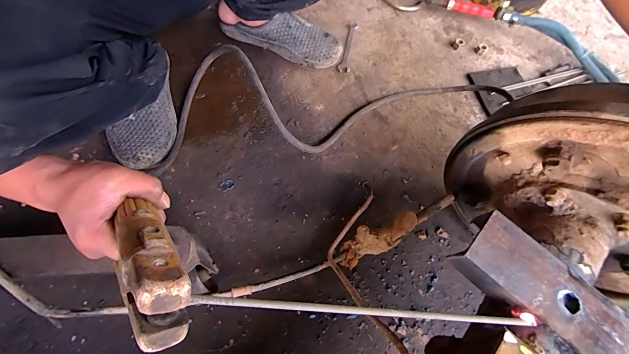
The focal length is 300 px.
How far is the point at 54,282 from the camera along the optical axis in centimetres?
42.0

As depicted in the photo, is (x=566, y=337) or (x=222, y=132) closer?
(x=566, y=337)

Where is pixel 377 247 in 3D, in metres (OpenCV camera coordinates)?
(0.091, 0.101, 0.428)

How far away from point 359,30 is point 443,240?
0.501 meters

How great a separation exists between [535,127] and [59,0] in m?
0.419

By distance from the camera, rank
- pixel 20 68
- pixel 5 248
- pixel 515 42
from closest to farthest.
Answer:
pixel 20 68
pixel 5 248
pixel 515 42

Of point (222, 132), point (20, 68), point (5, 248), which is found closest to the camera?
point (20, 68)

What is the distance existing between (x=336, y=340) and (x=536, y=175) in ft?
1.100

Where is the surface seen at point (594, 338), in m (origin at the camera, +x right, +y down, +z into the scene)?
(0.249, 0.144, 0.266)

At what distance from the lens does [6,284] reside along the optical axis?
0.345m

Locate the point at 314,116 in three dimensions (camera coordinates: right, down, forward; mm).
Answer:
(0, -119, 584)

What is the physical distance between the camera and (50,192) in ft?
0.942

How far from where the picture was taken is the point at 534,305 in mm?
271

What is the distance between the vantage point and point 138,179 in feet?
0.968

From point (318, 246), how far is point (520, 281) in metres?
0.278

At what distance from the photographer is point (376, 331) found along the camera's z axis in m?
0.437

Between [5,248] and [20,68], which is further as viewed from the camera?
[5,248]

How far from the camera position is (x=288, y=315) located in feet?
1.420

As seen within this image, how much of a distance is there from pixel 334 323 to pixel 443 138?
0.395m

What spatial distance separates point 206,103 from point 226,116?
0.159 ft

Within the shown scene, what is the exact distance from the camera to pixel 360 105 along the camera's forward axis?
0.601m

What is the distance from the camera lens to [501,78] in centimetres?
65.9

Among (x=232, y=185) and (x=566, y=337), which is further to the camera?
(x=232, y=185)
